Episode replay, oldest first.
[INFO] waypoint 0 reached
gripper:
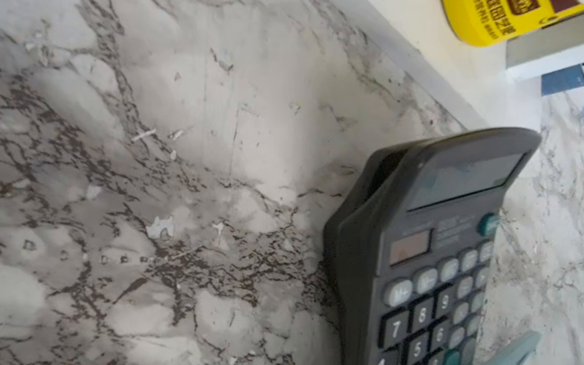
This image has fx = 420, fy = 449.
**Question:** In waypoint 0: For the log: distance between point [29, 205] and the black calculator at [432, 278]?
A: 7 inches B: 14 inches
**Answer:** A

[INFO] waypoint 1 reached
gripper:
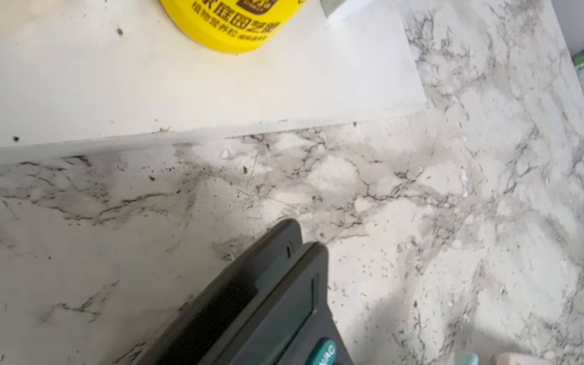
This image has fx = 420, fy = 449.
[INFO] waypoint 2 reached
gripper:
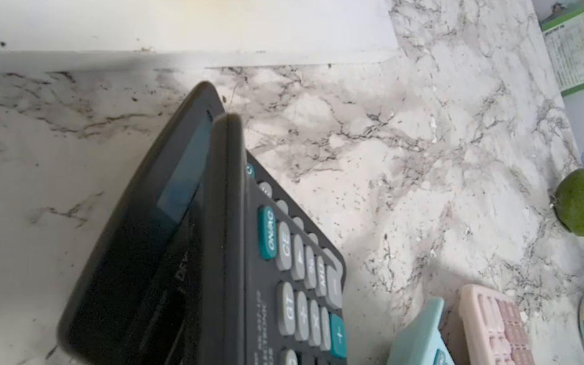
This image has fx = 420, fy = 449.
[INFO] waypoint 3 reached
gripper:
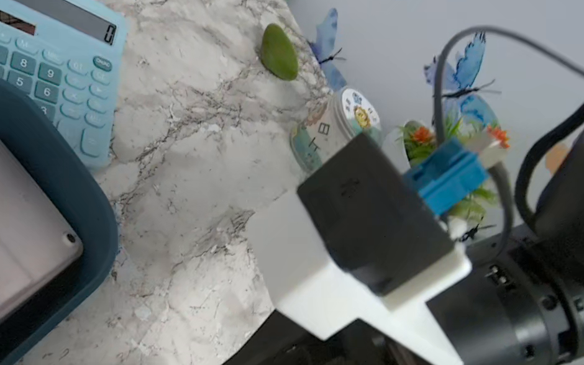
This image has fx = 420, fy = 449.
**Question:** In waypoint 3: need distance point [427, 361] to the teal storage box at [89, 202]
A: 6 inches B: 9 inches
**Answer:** B

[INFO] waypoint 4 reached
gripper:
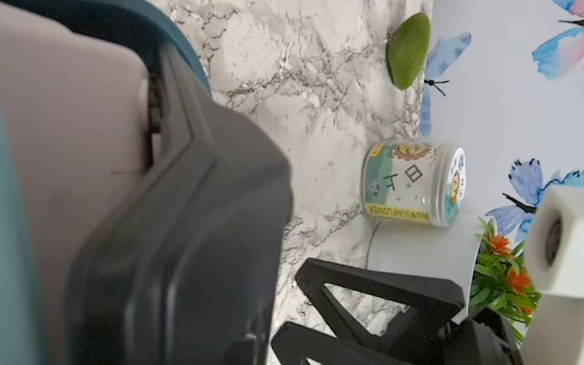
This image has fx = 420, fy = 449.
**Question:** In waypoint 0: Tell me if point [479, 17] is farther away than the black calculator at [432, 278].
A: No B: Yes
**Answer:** B

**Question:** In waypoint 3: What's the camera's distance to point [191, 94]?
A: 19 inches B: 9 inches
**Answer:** A

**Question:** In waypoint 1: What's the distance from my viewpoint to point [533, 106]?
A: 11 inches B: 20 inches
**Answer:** B

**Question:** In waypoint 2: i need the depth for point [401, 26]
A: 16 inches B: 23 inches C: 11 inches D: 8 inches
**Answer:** A

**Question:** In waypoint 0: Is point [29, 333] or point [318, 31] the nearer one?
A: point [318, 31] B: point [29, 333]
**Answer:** B

